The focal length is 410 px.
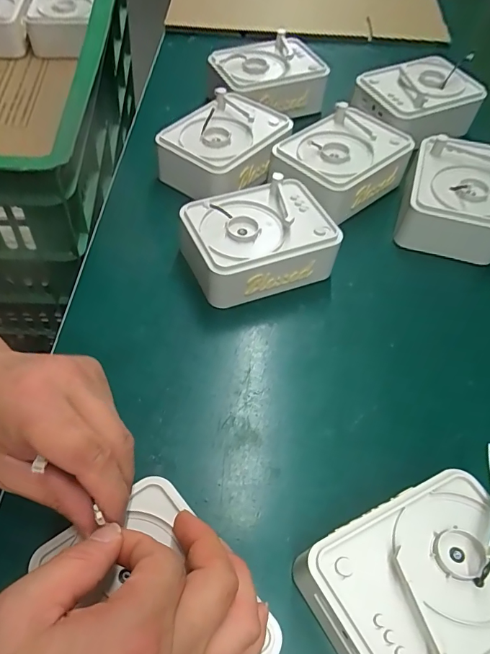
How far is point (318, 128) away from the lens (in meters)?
0.524

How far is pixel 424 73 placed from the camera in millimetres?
596

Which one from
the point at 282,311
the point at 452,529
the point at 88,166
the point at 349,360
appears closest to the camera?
the point at 452,529

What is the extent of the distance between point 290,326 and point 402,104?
0.312m

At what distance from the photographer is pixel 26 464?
18.8 centimetres

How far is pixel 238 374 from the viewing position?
348 millimetres

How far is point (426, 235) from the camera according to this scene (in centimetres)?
45.8

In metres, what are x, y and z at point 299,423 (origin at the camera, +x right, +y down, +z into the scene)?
(0.042, 0.082, 0.322)

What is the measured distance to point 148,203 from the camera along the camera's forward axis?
50.2 centimetres

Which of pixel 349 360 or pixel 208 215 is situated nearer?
pixel 349 360

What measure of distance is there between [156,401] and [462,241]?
326 millimetres

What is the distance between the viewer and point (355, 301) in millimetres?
418

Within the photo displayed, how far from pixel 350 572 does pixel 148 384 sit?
20.6cm

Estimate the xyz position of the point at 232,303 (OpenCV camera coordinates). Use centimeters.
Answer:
(-1.4, -0.9, 39.7)

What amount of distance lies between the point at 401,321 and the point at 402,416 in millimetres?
101

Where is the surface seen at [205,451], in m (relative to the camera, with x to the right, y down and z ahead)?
(-0.031, 0.098, 0.297)

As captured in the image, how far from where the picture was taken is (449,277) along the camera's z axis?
456 mm

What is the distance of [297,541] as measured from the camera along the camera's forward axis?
25.8 centimetres

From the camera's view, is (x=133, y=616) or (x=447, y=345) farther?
(x=447, y=345)

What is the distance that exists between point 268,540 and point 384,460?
110mm

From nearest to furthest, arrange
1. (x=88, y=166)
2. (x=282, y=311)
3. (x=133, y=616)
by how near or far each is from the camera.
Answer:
(x=133, y=616) → (x=282, y=311) → (x=88, y=166)

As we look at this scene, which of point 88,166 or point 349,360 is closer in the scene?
point 349,360

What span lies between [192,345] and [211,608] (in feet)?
0.782
